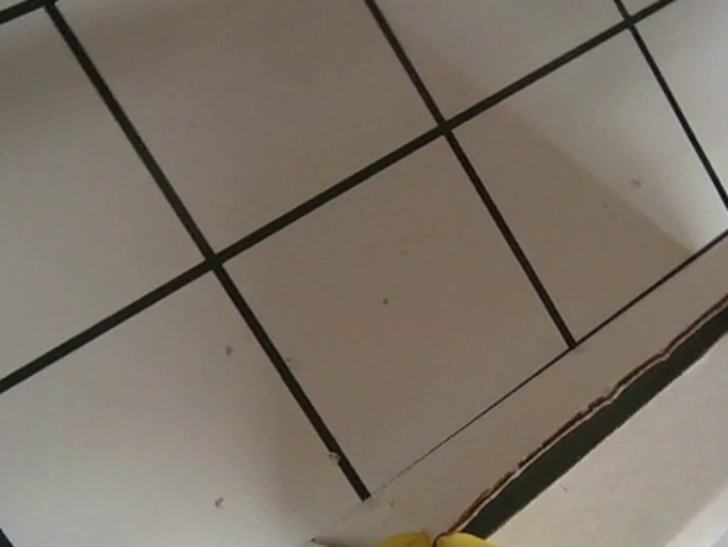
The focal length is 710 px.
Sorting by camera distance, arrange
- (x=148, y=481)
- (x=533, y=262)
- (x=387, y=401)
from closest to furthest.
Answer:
(x=148, y=481)
(x=387, y=401)
(x=533, y=262)

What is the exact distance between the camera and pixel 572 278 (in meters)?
0.276

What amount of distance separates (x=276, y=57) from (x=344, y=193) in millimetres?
53

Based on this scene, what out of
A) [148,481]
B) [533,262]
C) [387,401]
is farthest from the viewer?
[533,262]

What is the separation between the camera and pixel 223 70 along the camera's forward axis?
9.90 inches

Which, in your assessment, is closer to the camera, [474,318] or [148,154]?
[148,154]

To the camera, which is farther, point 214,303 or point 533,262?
point 533,262

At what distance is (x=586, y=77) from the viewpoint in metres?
0.287

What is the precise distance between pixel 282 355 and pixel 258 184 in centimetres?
6.0

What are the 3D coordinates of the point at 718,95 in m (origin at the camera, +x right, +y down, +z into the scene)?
(0.156, -0.079, 0.303)

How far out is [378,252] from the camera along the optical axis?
0.846 feet

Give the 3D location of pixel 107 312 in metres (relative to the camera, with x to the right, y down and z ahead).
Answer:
(-0.083, 0.013, 0.234)

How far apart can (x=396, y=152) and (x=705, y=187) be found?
0.140 m

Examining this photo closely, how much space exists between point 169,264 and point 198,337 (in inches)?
1.03

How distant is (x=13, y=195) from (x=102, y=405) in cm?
7.2

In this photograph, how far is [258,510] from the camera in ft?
0.779

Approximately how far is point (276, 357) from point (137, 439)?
52 mm

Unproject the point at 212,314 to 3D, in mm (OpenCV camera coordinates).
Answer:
(-51, 14, 241)

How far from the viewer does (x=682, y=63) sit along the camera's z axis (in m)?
0.300

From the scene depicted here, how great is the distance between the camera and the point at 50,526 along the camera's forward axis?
22.2 centimetres

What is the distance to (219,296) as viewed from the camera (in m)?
0.243

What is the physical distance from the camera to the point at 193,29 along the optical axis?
0.822ft

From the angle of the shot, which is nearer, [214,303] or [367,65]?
[214,303]
